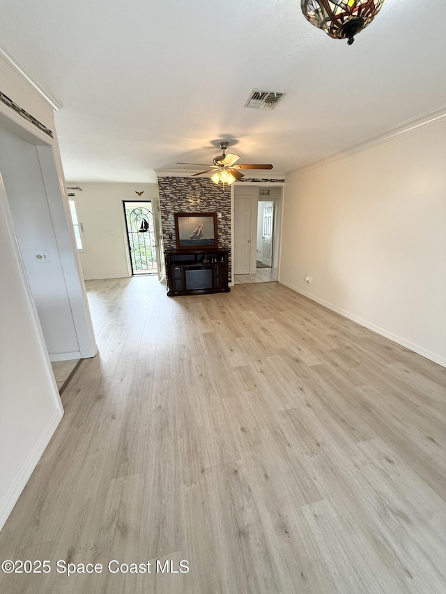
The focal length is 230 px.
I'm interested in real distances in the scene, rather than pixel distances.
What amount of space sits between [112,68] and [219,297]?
11.8 feet

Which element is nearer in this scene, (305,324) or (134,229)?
(305,324)

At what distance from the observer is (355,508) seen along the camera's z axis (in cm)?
118

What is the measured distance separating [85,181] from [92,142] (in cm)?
343

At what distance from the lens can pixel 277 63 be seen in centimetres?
155

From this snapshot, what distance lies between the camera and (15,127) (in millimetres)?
1624

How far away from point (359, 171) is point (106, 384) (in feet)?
13.2

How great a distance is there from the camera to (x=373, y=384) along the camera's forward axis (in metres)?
2.10

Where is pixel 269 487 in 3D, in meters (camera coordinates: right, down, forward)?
(0.26, 1.06, 1.29)

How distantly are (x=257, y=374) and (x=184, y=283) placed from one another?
2.99m

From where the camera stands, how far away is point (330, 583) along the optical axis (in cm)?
94

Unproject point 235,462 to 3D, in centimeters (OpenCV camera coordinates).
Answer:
(8, 102, 142)

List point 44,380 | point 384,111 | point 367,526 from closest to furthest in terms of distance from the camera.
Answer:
point 367,526 < point 44,380 < point 384,111

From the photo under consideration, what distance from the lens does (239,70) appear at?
5.32 ft

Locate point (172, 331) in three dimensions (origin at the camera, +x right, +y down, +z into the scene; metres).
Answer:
(-0.71, 0.48, 3.25)

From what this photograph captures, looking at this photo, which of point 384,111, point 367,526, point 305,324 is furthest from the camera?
point 305,324

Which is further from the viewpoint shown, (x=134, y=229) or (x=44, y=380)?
(x=134, y=229)

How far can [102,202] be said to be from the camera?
6.11 metres

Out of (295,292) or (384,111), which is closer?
(384,111)

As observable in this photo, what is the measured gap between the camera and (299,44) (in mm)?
1393

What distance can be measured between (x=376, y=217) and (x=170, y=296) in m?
3.72

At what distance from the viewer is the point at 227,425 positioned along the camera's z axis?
170 centimetres

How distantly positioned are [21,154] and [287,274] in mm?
4746
